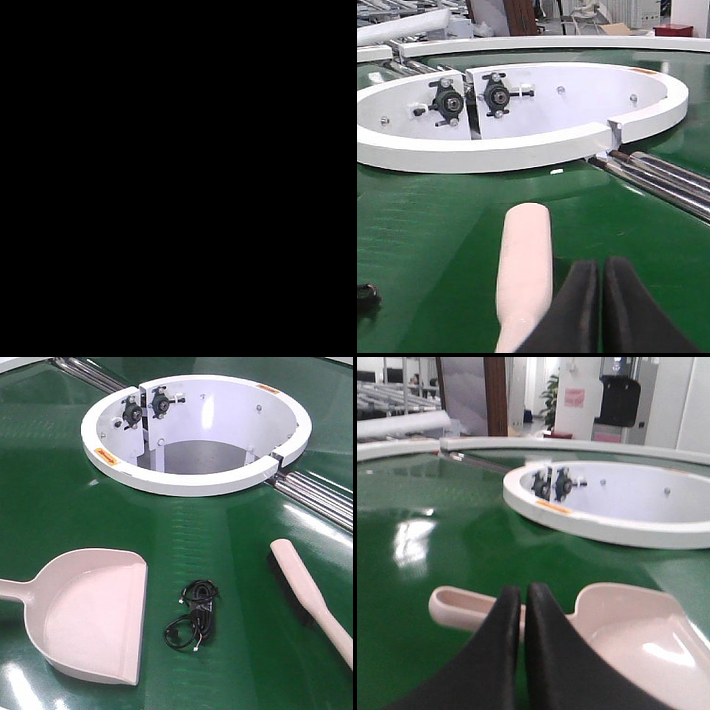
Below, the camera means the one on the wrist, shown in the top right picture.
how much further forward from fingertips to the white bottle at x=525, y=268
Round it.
0.18m.
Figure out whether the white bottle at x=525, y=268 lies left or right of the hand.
Left.
